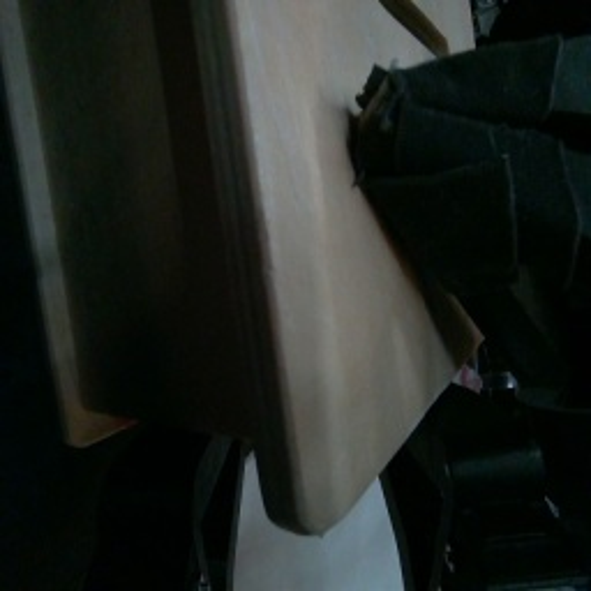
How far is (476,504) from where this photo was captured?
71 mm

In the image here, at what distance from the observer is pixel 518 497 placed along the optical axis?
0.236ft
